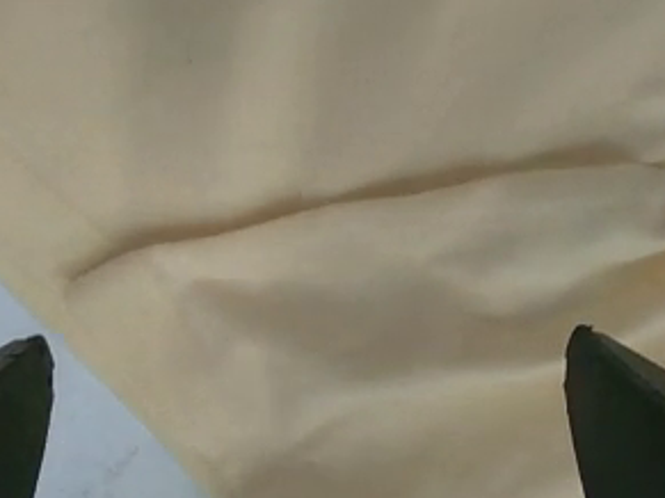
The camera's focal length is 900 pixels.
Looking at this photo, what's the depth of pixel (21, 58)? 0.205 m
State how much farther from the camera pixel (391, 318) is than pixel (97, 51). 0.045 m
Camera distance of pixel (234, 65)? 0.210 m
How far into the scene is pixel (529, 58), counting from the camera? 0.214 m
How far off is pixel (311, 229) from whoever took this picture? 0.234 m
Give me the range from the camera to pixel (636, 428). 0.118 m
